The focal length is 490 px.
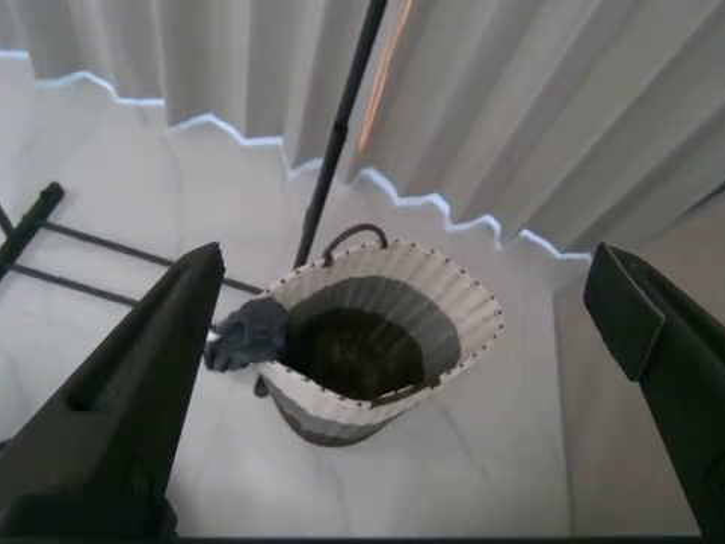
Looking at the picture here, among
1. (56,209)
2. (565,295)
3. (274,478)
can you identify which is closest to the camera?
(274,478)

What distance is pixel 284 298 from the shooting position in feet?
3.137

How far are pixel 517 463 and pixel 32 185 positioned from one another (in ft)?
5.102

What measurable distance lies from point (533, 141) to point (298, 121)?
70.3cm

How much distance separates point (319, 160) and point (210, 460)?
980 mm

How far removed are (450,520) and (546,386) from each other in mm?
513

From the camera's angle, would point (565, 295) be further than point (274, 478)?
Yes

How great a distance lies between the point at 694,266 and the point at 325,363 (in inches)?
37.99

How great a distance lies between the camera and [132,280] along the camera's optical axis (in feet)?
4.261

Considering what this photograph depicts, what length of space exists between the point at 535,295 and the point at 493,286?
0.158 metres

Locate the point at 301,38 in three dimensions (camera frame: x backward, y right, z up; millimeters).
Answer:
(-1303, -164, 628)

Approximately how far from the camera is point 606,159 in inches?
54.70

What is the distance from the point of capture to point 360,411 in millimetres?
855

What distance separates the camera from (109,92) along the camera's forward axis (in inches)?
62.47

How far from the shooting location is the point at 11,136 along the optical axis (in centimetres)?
141.5

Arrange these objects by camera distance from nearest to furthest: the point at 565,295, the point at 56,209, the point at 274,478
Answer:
1. the point at 274,478
2. the point at 56,209
3. the point at 565,295

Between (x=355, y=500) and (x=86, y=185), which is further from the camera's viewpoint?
(x=86, y=185)

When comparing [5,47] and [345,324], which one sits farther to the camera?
[5,47]

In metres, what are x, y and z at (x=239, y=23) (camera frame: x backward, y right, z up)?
(-1.301, -0.330, 0.668)

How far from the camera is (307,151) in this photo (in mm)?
1595

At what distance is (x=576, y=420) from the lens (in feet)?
4.568

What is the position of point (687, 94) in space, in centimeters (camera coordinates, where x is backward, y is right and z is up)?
(-118.8, 81.4, 44.4)

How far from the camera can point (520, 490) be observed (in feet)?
4.235
